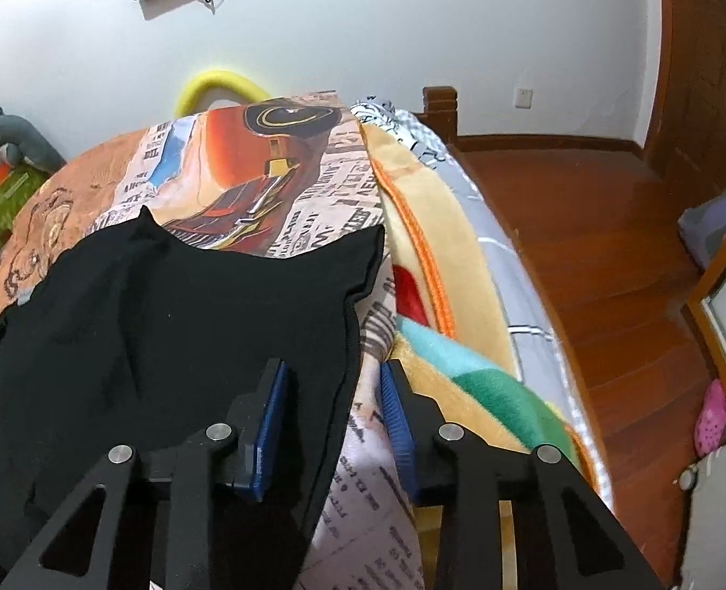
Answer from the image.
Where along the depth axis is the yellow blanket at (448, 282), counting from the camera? about 226 mm
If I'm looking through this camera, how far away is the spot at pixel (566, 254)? about 923 mm
